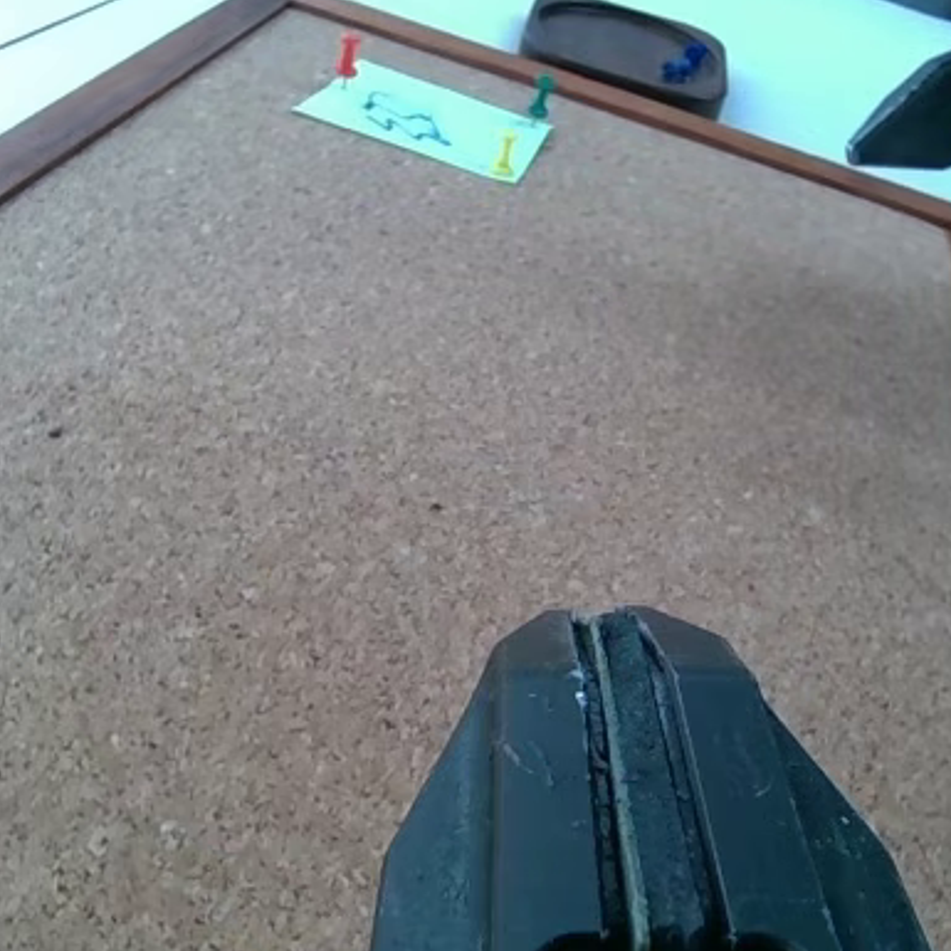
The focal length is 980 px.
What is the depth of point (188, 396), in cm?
21.4
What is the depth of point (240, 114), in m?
0.306
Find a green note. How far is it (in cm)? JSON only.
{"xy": [396, 107], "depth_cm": 32.9}
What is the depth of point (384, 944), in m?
0.061
